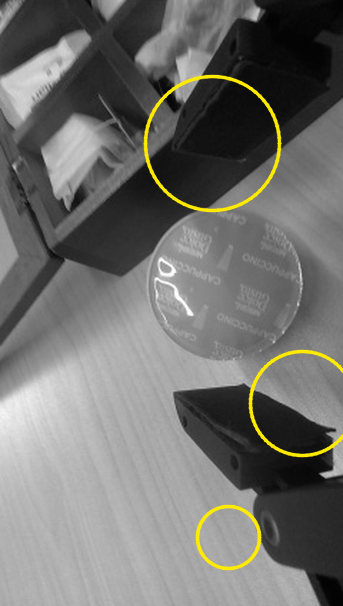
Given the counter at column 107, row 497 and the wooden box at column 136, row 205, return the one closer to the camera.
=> the wooden box
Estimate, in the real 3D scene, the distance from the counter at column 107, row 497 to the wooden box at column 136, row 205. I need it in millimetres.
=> approximately 142 millimeters
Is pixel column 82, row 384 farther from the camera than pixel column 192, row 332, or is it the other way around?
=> pixel column 82, row 384
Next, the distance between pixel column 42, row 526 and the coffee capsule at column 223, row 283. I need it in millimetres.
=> approximately 173 millimeters
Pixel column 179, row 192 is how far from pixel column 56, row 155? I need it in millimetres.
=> approximately 62 millimeters
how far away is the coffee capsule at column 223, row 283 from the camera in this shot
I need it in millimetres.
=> approximately 103 millimeters
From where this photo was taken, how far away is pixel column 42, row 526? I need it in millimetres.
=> approximately 171 millimeters
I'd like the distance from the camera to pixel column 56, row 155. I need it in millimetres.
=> approximately 144 millimeters
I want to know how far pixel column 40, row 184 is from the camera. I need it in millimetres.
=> approximately 138 millimeters
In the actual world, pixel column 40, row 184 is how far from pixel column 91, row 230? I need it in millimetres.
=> approximately 37 millimeters
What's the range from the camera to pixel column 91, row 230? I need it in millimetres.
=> approximately 126 millimeters
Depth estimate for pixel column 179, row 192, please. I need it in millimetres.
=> approximately 132 millimeters
